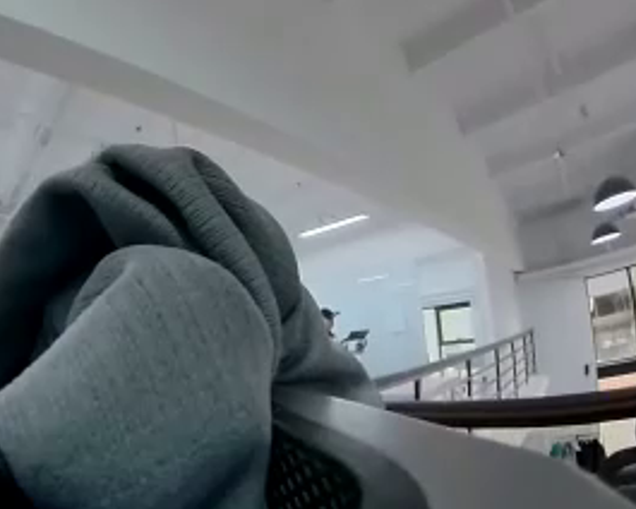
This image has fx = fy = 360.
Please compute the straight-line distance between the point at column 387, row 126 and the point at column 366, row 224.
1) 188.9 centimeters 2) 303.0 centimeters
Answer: 2)
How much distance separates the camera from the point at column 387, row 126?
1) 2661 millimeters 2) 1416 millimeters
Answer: 1)
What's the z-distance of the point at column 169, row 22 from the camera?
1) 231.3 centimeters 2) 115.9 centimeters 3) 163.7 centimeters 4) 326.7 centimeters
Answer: 2)
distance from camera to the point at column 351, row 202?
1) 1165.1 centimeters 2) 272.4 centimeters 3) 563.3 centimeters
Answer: 3)
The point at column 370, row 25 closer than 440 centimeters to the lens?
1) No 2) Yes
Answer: 2)
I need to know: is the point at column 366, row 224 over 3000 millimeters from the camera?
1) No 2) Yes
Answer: 2)
